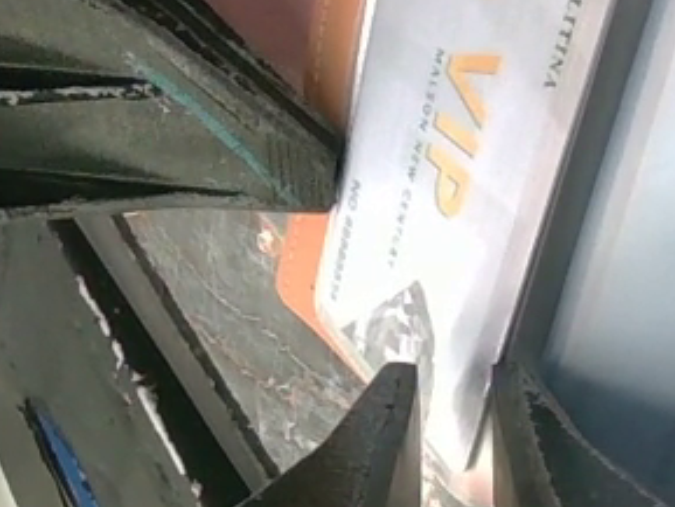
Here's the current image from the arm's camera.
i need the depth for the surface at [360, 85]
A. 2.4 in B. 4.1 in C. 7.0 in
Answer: C.
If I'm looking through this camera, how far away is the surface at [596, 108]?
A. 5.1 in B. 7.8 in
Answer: A.
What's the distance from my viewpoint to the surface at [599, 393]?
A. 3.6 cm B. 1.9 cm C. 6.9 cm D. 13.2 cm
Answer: D.
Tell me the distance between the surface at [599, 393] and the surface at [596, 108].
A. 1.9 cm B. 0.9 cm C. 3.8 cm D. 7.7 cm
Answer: C.
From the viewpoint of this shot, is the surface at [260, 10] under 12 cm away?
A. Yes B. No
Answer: B.
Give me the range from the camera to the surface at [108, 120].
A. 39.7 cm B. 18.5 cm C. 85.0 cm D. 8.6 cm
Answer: B.
